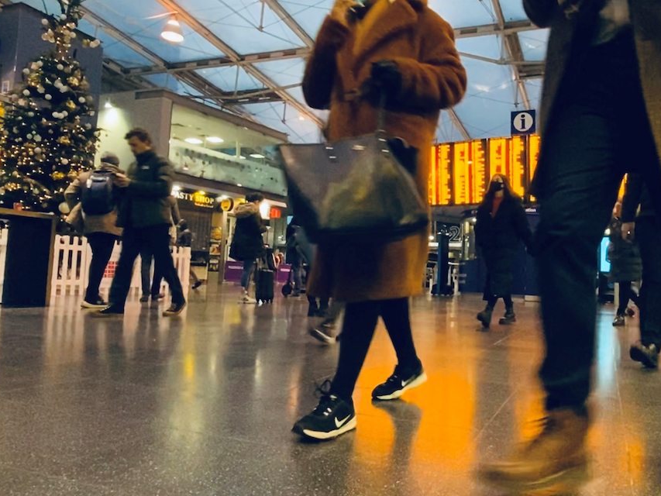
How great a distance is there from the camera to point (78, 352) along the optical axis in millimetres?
3331

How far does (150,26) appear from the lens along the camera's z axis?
17195 mm

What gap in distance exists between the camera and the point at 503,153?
34.7 ft

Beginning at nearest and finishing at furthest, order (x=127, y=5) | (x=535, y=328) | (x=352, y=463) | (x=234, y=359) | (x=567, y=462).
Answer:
(x=567, y=462) < (x=352, y=463) < (x=234, y=359) < (x=535, y=328) < (x=127, y=5)

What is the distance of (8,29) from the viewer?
16973 mm

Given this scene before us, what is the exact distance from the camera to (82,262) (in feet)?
28.8

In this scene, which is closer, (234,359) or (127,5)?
(234,359)

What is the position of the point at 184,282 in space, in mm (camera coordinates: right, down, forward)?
(-2382, 561, 9583)

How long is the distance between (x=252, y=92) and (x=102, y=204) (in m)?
16.4

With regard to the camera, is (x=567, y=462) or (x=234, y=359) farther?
(x=234, y=359)

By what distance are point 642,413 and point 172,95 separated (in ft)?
58.3

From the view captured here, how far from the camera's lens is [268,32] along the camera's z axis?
1673cm

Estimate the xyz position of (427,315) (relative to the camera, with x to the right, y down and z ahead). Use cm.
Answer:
(125, 87, 764)

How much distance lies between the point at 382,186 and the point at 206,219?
2183cm

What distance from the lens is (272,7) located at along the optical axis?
1523 centimetres

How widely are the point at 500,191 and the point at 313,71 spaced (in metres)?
4.39

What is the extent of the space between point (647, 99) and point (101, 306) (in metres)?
5.85

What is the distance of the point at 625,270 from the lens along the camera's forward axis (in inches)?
247

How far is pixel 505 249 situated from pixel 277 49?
45.8ft

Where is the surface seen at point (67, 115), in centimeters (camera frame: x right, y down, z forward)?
(-426, -214, 955)

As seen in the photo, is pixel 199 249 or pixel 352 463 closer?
pixel 352 463

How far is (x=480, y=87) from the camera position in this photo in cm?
1863

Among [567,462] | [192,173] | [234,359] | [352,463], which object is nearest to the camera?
[567,462]
